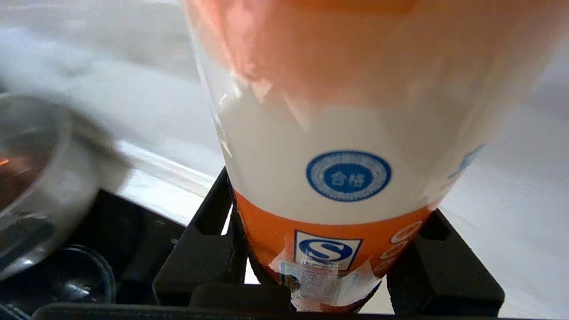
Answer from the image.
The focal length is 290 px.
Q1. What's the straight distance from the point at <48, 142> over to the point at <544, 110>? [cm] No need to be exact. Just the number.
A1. 52

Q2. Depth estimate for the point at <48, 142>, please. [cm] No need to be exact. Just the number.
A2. 39

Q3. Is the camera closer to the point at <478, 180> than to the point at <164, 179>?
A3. yes

